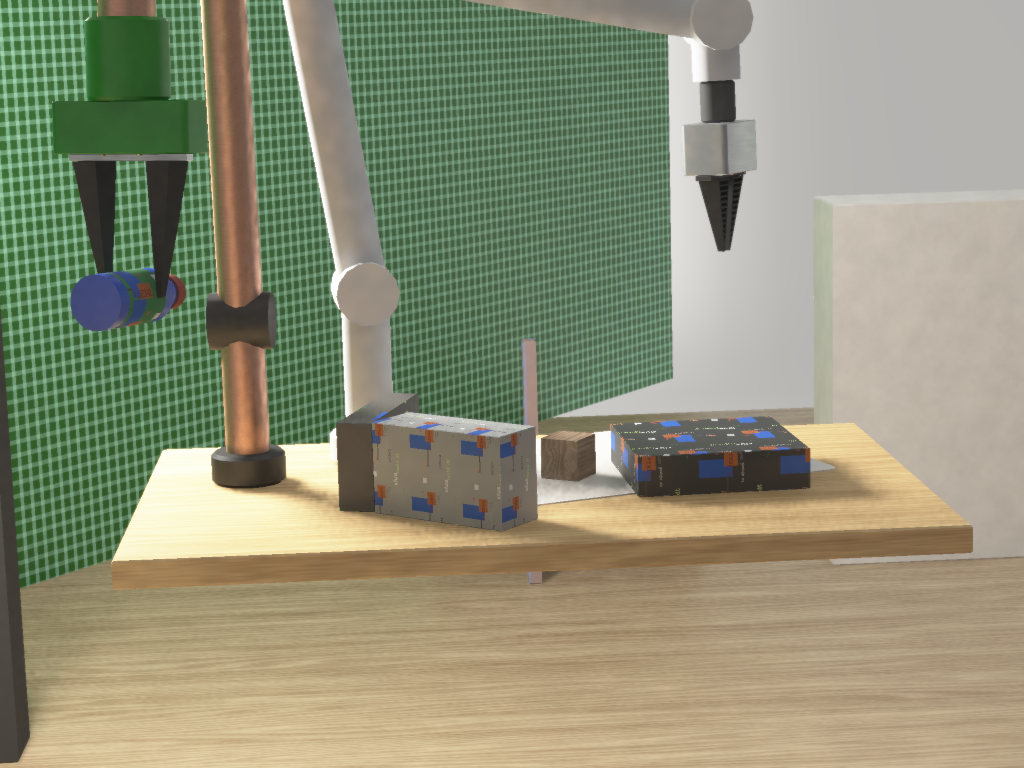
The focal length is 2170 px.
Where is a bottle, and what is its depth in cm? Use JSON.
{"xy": [123, 299], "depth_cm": 175.3}
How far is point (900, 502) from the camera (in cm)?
221.7
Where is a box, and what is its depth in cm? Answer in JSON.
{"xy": [455, 470], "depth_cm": 216.2}
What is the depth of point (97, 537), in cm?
532.3
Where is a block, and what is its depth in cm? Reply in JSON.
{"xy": [568, 456], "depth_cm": 234.4}
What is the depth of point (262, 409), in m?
2.37
